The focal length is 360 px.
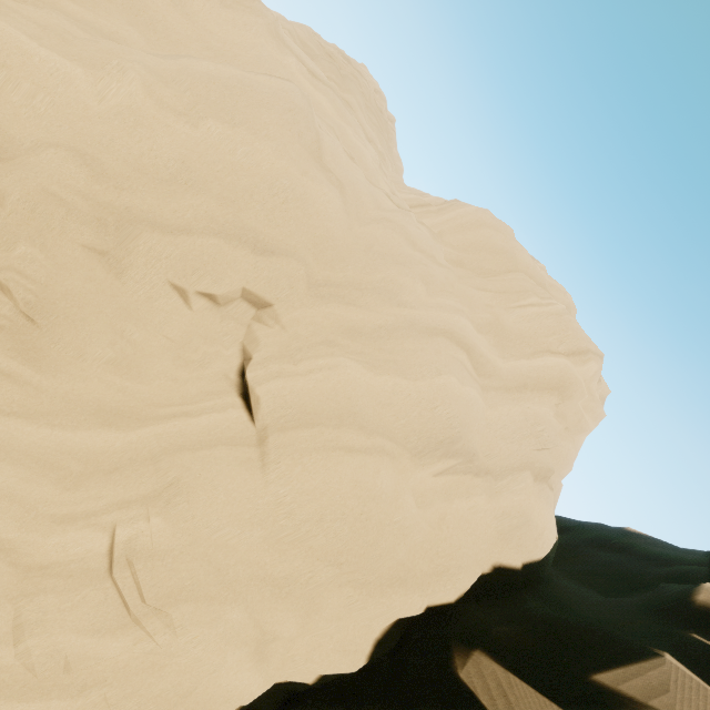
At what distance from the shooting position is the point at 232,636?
5281 millimetres

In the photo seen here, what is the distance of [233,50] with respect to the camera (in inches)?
313

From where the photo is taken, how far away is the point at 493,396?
7.76 meters

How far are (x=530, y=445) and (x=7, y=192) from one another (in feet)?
33.7

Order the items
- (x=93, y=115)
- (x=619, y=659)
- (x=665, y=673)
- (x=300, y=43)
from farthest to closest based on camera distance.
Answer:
1. (x=300, y=43)
2. (x=93, y=115)
3. (x=619, y=659)
4. (x=665, y=673)

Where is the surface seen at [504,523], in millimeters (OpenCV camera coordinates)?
(3083, 3473, 7336)

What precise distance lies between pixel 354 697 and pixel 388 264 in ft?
29.5

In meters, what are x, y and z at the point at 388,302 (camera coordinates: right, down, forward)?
(0.72, -1.13, 7.60)

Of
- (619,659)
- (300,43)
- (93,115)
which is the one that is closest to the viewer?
(619,659)

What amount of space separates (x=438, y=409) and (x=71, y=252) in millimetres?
7035

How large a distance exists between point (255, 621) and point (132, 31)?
1098 cm

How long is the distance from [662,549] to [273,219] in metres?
12.9

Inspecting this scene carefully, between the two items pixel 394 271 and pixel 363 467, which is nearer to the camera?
pixel 363 467

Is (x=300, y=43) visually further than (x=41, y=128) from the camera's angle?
Yes

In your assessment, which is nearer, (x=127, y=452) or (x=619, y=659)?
(x=619, y=659)

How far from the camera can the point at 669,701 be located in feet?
14.3

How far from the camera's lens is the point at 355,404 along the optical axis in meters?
6.31

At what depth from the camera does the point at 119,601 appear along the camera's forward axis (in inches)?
211

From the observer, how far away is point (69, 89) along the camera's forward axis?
5.84 metres

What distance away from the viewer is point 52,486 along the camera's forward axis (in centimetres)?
598

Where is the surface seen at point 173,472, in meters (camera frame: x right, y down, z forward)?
(-2.98, 1.93, 5.84)

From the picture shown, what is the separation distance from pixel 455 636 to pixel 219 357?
21.9 ft

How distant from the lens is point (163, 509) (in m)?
5.68
